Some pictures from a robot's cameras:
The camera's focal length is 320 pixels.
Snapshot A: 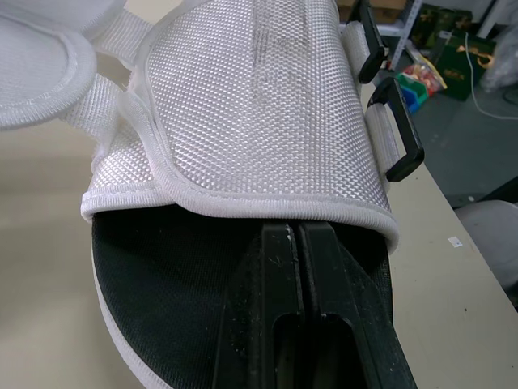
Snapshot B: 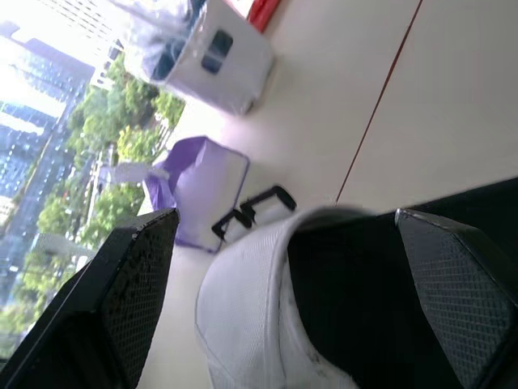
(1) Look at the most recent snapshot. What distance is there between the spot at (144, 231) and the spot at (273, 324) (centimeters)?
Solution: 6.2 cm.
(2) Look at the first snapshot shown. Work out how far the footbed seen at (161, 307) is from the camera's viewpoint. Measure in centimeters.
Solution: 9.4 cm.
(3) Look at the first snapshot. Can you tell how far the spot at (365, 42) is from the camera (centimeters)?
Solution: 13.5 cm.
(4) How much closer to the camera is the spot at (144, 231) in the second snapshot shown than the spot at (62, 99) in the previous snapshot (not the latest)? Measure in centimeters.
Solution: 3.0 cm.
